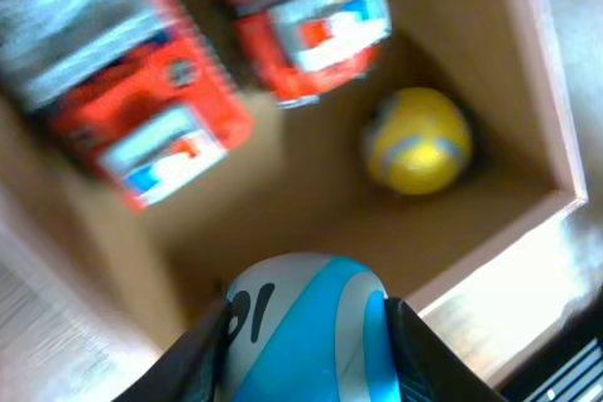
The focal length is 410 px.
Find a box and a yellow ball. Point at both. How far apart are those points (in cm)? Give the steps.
Box: at (287, 199), depth ≈ 24.3 cm
Yellow ball: at (419, 134), depth ≈ 19.8 cm
Gap across the image ≈ 7.4 cm
Depth gap = 24.3 − 19.8 = 4.5 cm
Distance = √(gap across the image² + depth gap²) = √(7.4² + 4.5²) = 8.7 cm
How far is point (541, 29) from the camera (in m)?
0.15
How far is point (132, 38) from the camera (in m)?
0.14
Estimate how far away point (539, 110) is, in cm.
16.6
